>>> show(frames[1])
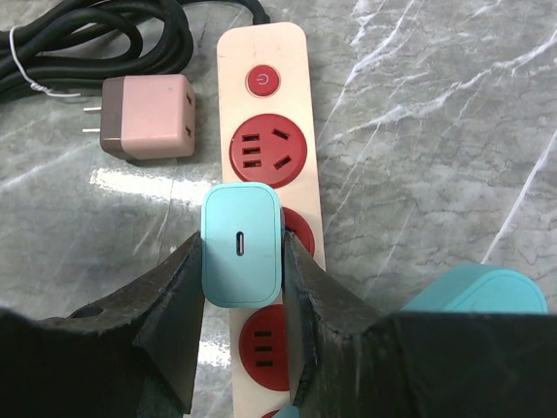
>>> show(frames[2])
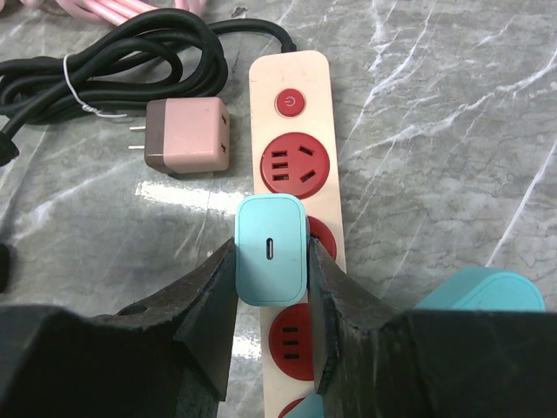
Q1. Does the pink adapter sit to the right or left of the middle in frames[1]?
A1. left

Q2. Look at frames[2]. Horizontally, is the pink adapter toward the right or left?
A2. left

